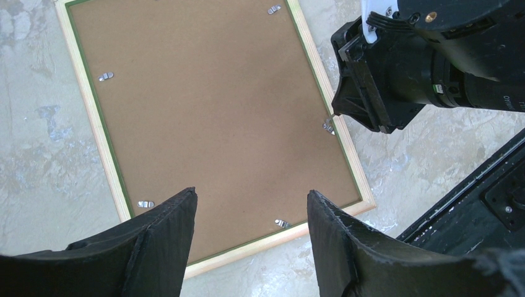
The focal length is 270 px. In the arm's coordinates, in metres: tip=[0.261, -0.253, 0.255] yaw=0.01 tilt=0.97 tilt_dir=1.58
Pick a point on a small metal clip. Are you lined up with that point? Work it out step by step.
Small metal clip: pixel (141, 203)
Going straight down, the gripper lands at: (256, 188)
Error right in the image: about -0.158 m
Error up in the image: about -0.022 m
Image right, in the arm's axes = (cos(yaw), sin(yaw)) = (cos(0.01), sin(0.01)) = (1.000, 0.010)
Image up, in the arm's axes = (-sin(yaw), cos(yaw)) = (-0.010, 1.000)
Move = error right * image right + error up * image up = -0.158 * (1.000, 0.010) + (-0.022) * (-0.010, 1.000) = (-0.158, -0.024) m
Target = tip + move = (0.261, -0.253) + (-0.158, -0.024) = (0.103, -0.277) m
Length of the move = sqrt((-0.158)^2 + (-0.024)^2) = 0.160 m
Lined up (within 0.02 m)? 0.160 >= 0.02, so no
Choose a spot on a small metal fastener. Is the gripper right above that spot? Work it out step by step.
Small metal fastener: pixel (108, 74)
Going straight down, the gripper lands at: (256, 188)
Error right in the image: about -0.215 m
Error up in the image: about 0.160 m
Image right, in the arm's axes = (cos(yaw), sin(yaw)) = (cos(0.01), sin(0.01)) = (1.000, 0.010)
Image up, in the arm's axes = (-sin(yaw), cos(yaw)) = (-0.010, 1.000)
Move = error right * image right + error up * image up = -0.215 * (1.000, 0.010) + 0.160 * (-0.010, 1.000) = (-0.217, 0.158) m
Target = tip + move = (0.261, -0.253) + (-0.217, 0.158) = (0.044, -0.095) m
Length of the move = sqrt((-0.217)^2 + 0.158^2) = 0.268 m
Lined up (within 0.02 m)? 0.268 >= 0.02, so no
